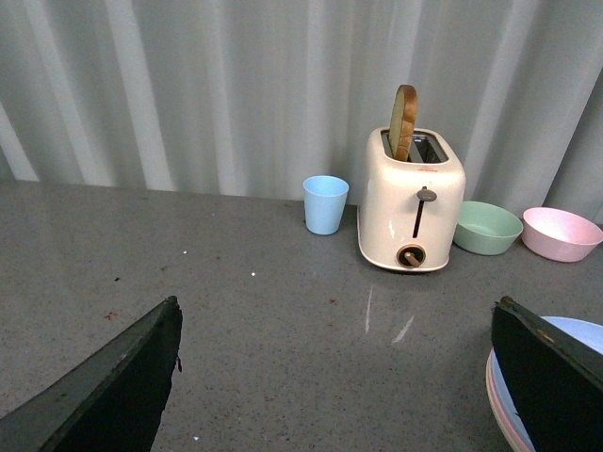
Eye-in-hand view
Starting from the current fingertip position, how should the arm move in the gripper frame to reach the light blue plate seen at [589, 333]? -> Right 304 millimetres, down 229 millimetres, forward 216 millimetres.
